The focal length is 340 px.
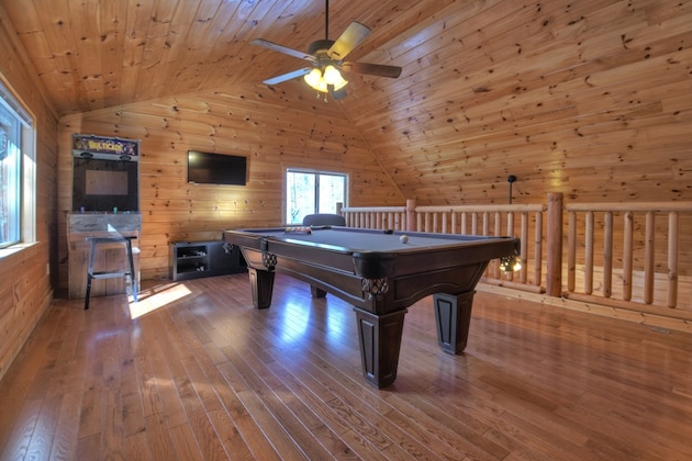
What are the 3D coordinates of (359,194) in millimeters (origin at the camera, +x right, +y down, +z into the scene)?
(286, -745, 7026)

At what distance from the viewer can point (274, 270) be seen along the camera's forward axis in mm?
2963

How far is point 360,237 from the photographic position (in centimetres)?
296

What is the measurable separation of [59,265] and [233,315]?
261 cm

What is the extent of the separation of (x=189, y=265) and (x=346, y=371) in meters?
3.89

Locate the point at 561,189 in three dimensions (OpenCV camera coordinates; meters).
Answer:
(3.24, -0.62, 5.03)

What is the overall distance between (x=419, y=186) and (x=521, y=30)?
3.62 m

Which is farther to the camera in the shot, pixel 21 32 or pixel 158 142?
pixel 158 142

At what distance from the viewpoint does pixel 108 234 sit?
156 inches

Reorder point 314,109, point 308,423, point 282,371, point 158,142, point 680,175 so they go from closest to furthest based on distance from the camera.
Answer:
1. point 308,423
2. point 282,371
3. point 680,175
4. point 158,142
5. point 314,109

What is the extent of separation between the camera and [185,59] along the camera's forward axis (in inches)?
132

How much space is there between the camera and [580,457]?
1374 millimetres

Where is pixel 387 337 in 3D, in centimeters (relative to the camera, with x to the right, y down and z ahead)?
(23, 60, 187)

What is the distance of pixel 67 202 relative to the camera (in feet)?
13.7

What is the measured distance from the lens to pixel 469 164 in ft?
18.5

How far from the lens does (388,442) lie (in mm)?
1480

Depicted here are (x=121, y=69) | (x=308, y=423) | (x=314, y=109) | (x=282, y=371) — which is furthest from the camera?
(x=314, y=109)

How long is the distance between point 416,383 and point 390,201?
5.75 meters

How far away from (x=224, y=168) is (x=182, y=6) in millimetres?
3212

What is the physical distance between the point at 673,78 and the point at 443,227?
263 cm

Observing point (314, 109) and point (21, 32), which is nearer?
point (21, 32)

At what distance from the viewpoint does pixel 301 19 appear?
3.13m

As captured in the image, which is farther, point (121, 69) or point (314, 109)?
point (314, 109)
